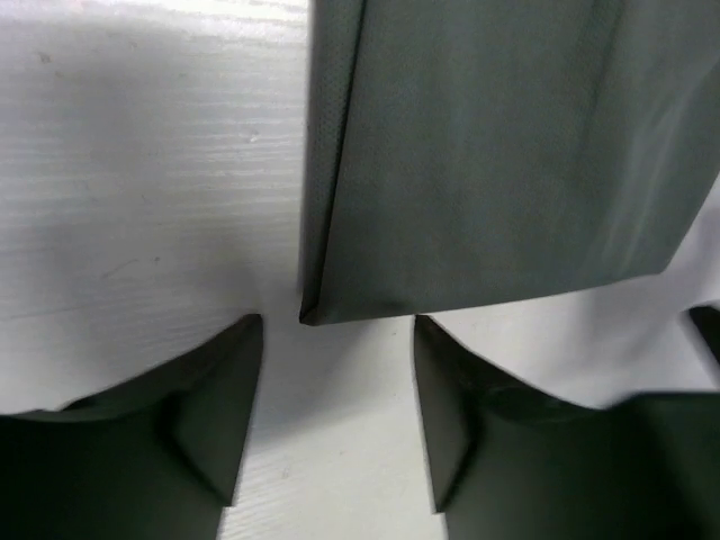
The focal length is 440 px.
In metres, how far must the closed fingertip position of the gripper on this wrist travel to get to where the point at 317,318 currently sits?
0.009

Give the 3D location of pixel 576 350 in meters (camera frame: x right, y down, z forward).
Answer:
(0.126, 0.043, 0.245)

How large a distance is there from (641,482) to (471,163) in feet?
0.448

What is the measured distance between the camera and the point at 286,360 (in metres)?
0.163

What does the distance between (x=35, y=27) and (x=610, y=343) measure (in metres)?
0.290

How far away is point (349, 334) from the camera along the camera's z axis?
170 mm

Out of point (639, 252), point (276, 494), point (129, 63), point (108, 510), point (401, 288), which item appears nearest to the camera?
point (108, 510)

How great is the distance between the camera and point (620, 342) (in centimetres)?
26.2

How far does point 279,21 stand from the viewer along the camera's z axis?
0.113 meters

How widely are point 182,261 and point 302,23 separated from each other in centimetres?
7.4

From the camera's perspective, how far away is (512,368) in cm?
22.6

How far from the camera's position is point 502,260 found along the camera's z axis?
7.38 inches

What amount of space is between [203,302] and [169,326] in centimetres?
1.3

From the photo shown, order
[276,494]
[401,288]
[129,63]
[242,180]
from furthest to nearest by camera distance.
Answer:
[276,494] → [401,288] → [242,180] → [129,63]

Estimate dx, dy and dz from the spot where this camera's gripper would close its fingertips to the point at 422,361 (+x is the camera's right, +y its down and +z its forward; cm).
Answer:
(2.5, 0.8, -2.5)

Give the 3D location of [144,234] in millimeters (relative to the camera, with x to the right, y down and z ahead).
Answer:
(-58, -11, 122)

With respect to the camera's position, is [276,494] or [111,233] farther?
[276,494]

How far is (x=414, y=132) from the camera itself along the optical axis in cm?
14.3

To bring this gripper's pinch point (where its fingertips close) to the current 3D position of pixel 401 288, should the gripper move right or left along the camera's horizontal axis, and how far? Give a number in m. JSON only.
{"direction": "right", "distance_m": 0.024}

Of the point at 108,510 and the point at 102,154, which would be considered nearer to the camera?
the point at 108,510

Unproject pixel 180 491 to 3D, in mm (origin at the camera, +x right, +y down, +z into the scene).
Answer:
(-32, 40, 81)

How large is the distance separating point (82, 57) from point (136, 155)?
2.4 cm

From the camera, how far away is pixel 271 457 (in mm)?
182

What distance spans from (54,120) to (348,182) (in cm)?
7.9

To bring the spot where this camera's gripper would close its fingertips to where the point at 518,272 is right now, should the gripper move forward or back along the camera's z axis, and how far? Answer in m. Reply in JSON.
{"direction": "forward", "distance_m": 0.046}

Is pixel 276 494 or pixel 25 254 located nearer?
pixel 25 254

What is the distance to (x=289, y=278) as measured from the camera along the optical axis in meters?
0.148
